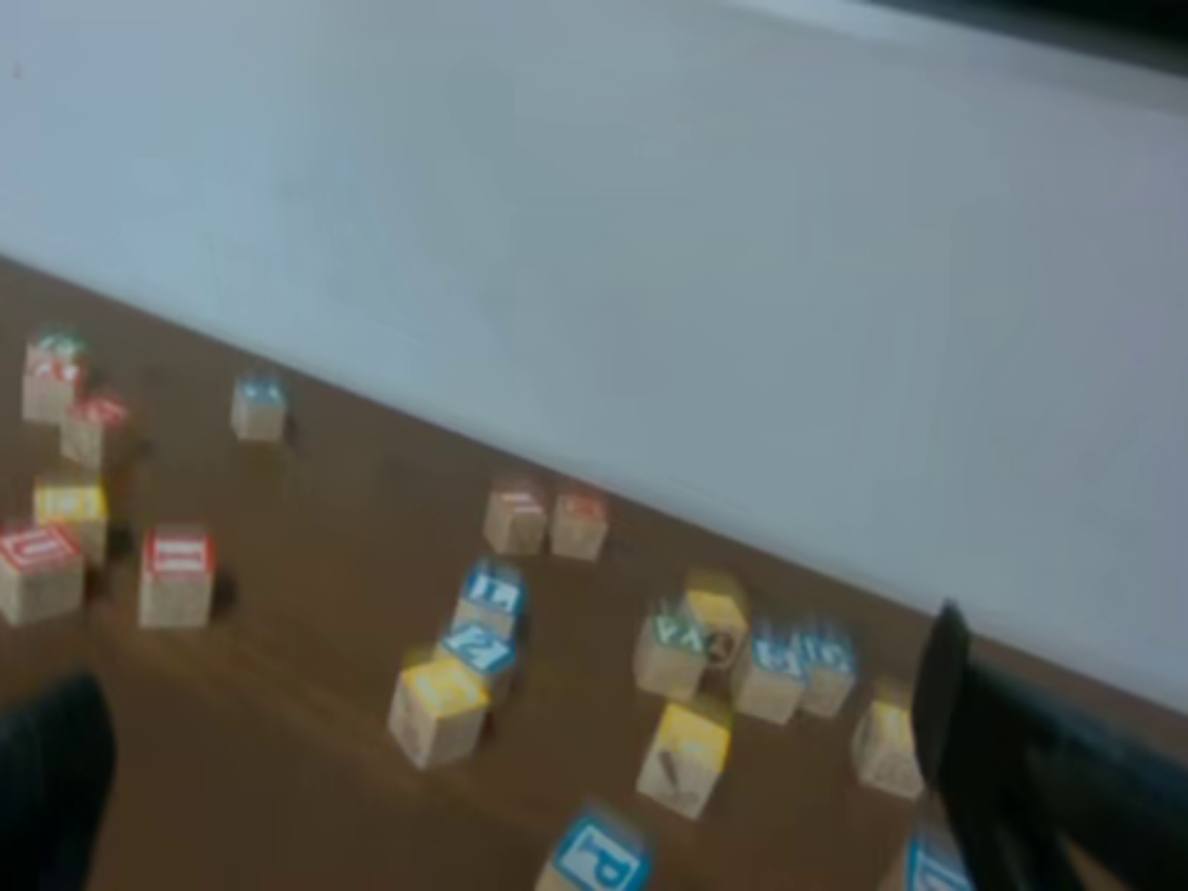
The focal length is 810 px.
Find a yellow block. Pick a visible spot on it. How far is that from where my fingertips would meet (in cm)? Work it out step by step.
Where the fingertips would meet: pixel (505, 736), depth ≈ 9.5 cm
Yellow block: pixel (694, 733), depth ≈ 35.5 cm
Forward = object depth − fingertip depth = 35.5 − 9.5 = 26.0 cm
Right of the fingertips ≈ 8.3 cm
Down from the fingertips ≈ 9.5 cm
Distance = √(forward² + right² + down²) = √(26.0² + 8.3² + 9.5²) = 28.9 cm
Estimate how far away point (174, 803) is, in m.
0.30
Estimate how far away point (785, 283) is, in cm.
55.4
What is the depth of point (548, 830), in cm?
32.8
